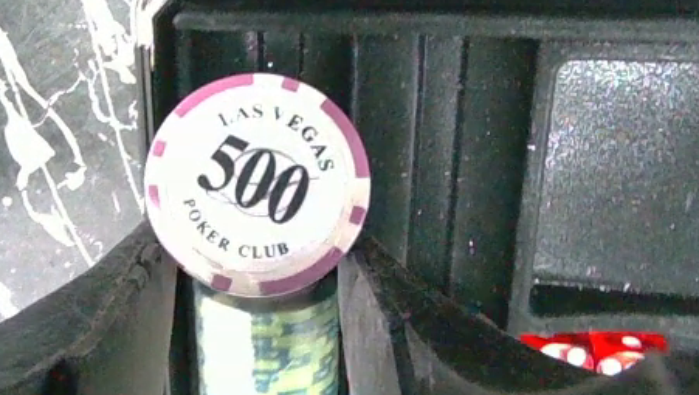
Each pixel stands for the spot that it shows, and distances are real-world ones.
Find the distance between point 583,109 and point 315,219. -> Approximately 9.2 centimeters.
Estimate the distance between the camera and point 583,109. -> Approximately 18.3 centimeters.
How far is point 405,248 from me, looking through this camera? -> Approximately 19.2 centimeters.
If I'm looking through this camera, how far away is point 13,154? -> Approximately 21.1 centimeters.
